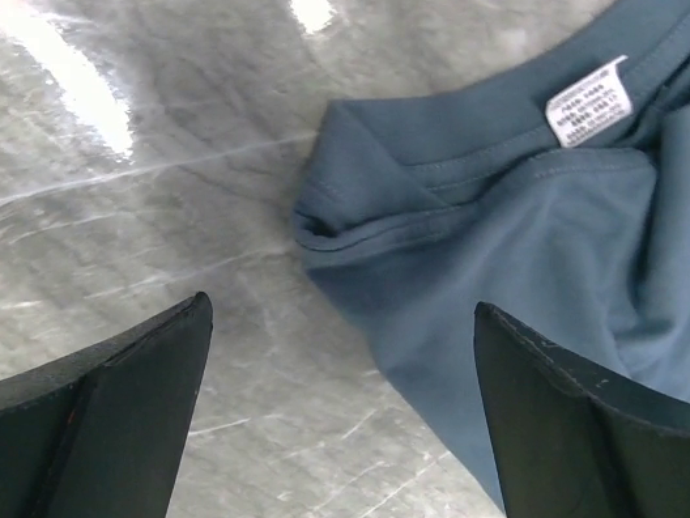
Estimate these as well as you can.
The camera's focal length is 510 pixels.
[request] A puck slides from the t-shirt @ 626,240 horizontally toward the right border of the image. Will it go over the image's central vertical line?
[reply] No
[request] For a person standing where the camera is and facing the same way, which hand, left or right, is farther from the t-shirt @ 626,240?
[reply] Left
